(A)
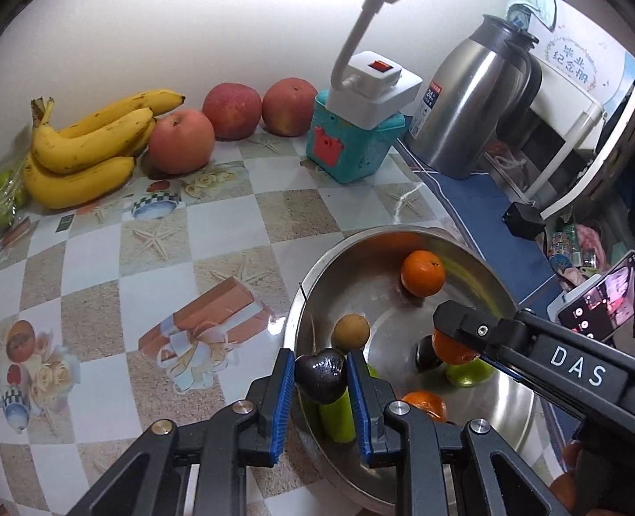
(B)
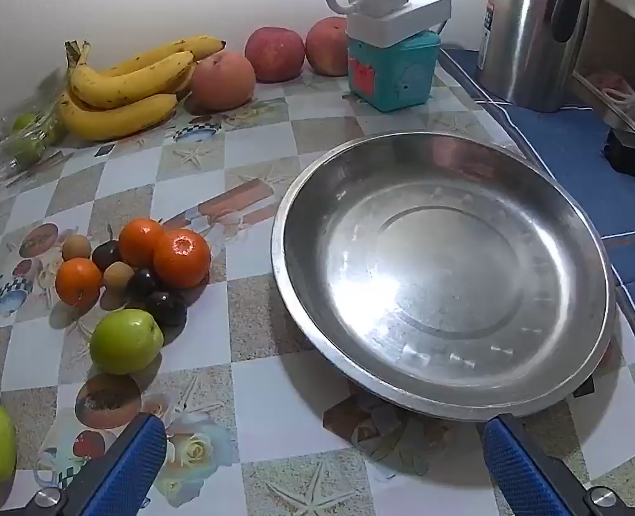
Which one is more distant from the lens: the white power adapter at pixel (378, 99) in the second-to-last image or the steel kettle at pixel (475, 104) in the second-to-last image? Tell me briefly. The steel kettle, I'd say.
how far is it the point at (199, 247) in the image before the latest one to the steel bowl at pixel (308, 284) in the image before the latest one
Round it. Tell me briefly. Straight line: 10cm.
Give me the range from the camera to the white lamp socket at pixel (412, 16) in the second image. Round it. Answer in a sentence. The camera is 30cm from the white lamp socket at pixel (412, 16) in the second image.
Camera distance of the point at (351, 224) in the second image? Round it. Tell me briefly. Estimated at 28cm.
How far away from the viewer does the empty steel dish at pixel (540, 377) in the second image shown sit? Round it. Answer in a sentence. The camera is 19cm from the empty steel dish at pixel (540, 377) in the second image shown.
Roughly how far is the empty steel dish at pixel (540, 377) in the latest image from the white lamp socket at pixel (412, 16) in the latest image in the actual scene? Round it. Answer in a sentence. I get 32cm.
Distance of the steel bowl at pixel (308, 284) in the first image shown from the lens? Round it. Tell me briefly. 18cm.
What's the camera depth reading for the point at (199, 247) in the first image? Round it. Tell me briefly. Roughly 21cm from the viewpoint.
